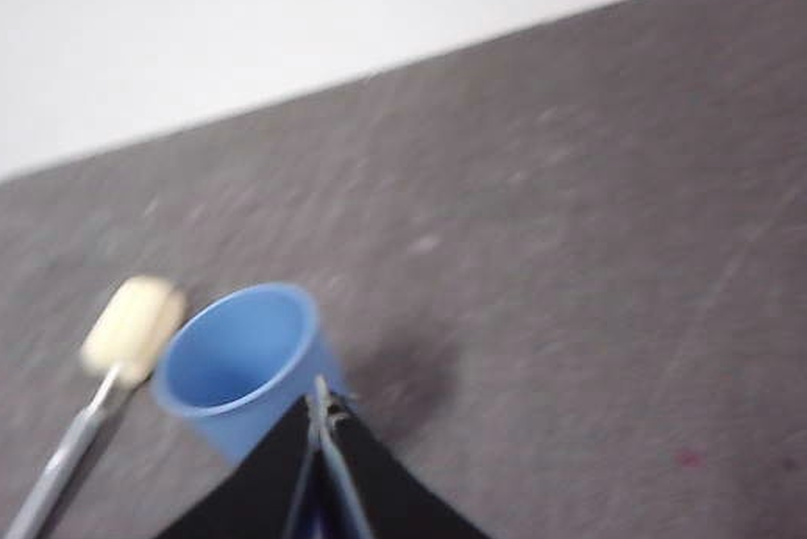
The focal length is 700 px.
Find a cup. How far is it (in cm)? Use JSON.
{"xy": [238, 358], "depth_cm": 38.1}
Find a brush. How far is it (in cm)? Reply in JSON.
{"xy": [113, 358], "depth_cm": 50.4}
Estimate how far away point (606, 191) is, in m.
0.47
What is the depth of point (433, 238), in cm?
51.0
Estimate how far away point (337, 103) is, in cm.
76.2
